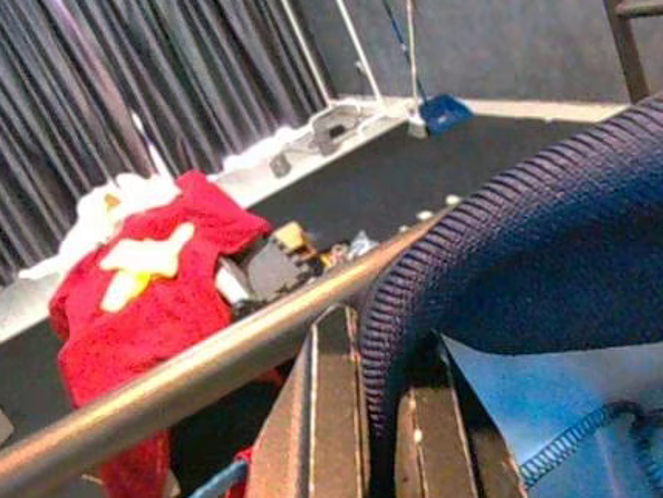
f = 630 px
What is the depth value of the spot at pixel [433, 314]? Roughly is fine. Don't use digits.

seventy-nine millimetres

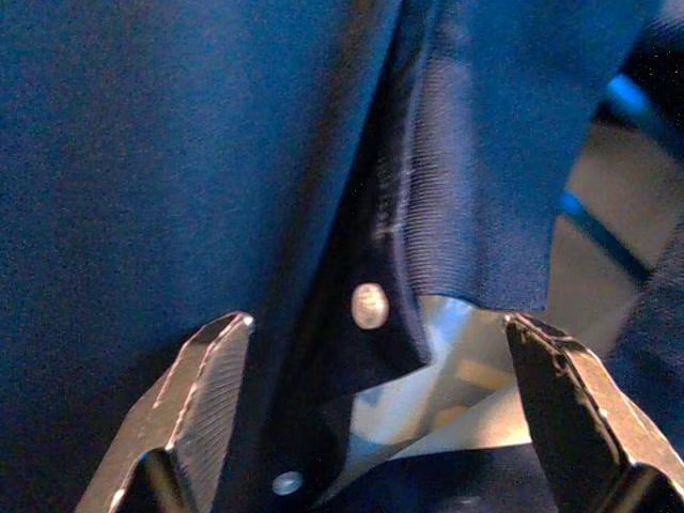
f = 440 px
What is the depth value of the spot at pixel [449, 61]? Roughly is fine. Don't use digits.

one hundred millimetres

